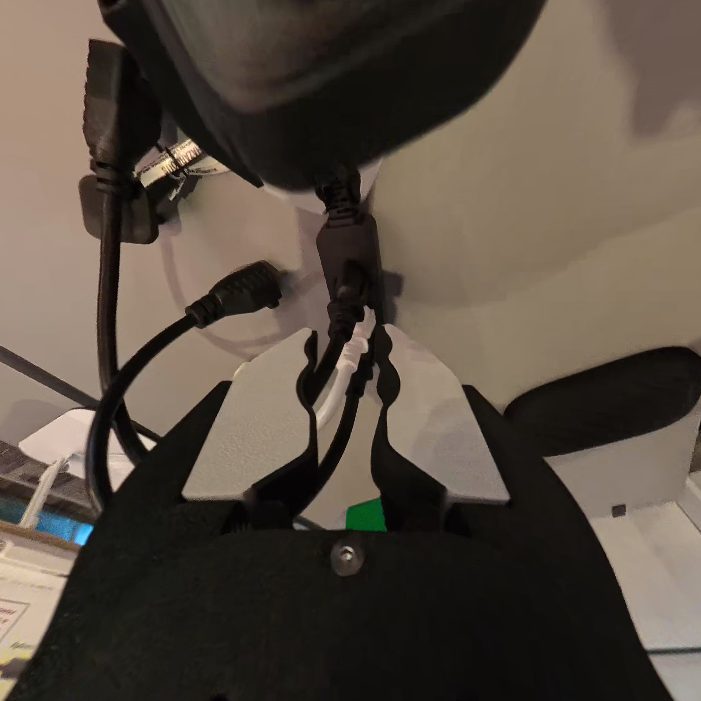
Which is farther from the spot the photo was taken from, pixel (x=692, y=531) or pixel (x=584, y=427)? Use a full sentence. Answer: For pixel (x=692, y=531) versus pixel (x=584, y=427), the deeper object is pixel (x=692, y=531).
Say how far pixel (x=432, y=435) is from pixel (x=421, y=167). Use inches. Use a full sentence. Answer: The Euclidean distance from pixel (x=432, y=435) to pixel (x=421, y=167) measures 7.1 inches.
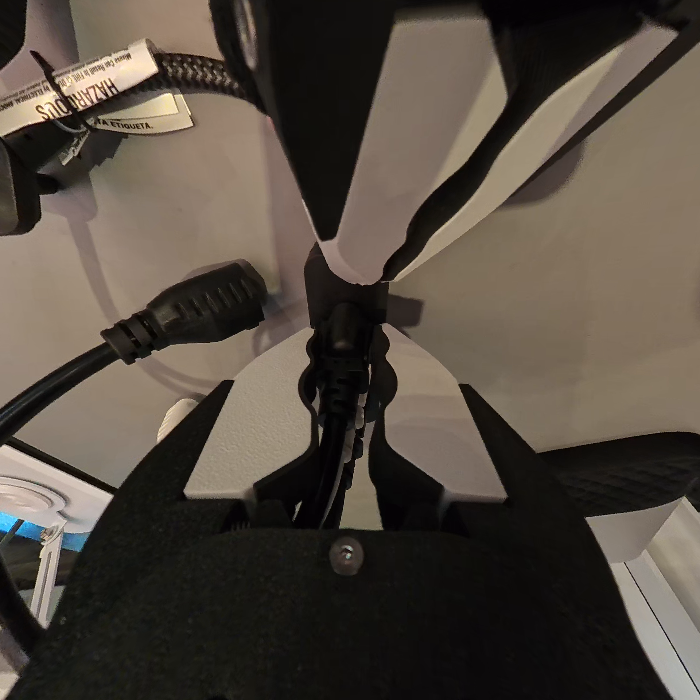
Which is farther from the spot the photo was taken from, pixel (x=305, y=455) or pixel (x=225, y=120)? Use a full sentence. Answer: For pixel (x=305, y=455) versus pixel (x=225, y=120), the deeper object is pixel (x=225, y=120).
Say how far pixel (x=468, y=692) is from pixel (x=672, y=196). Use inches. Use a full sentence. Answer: The Euclidean distance from pixel (x=468, y=692) to pixel (x=672, y=196) measures 7.7 inches.
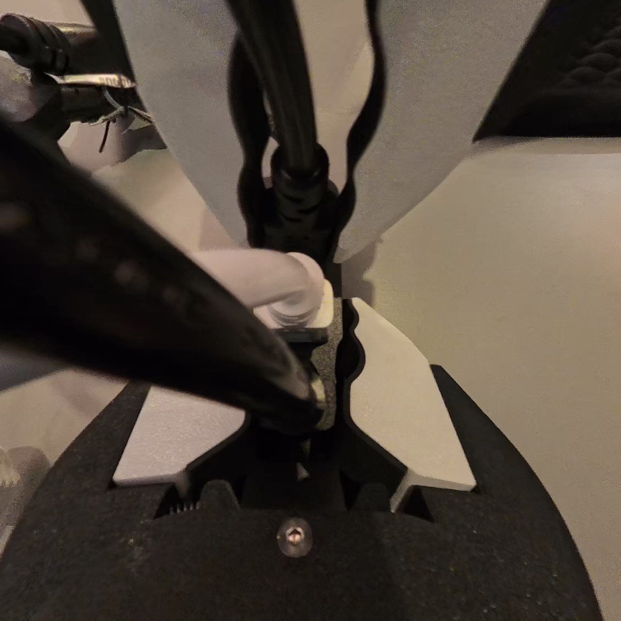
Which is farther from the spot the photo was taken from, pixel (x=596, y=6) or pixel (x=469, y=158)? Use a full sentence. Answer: For pixel (x=596, y=6) versus pixel (x=469, y=158), the deeper object is pixel (x=469, y=158).
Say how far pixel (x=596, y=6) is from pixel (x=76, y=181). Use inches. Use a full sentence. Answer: The Euclidean distance from pixel (x=596, y=6) to pixel (x=76, y=181) measures 3.1 inches.
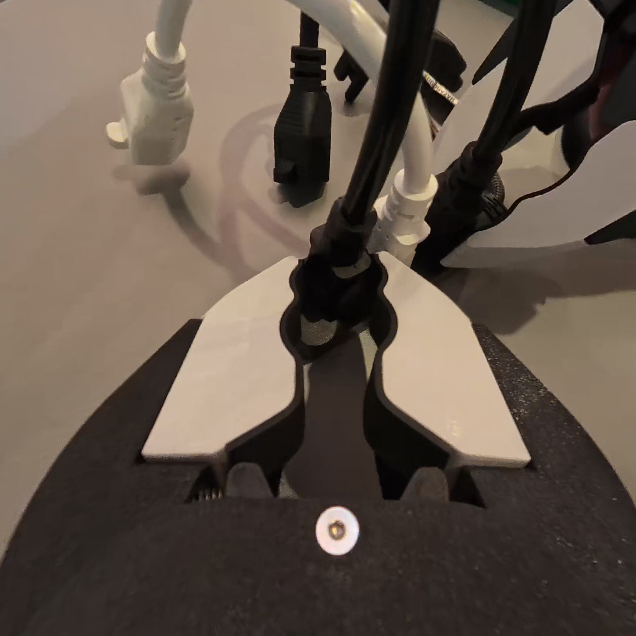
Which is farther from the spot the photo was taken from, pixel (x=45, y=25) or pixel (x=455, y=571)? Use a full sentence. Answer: For pixel (x=45, y=25) versus pixel (x=455, y=571), the deeper object is pixel (x=45, y=25).
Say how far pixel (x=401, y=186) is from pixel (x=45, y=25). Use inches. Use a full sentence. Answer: The Euclidean distance from pixel (x=401, y=186) to pixel (x=45, y=25) measures 11.0 inches.
